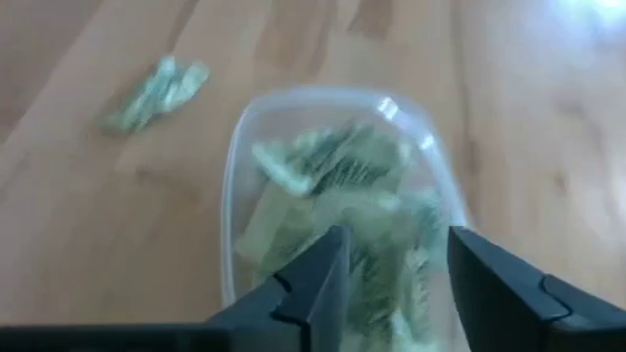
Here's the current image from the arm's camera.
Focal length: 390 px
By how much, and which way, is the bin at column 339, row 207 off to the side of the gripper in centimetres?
2 centimeters to the left.
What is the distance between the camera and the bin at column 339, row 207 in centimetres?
Approximately 15 centimeters.
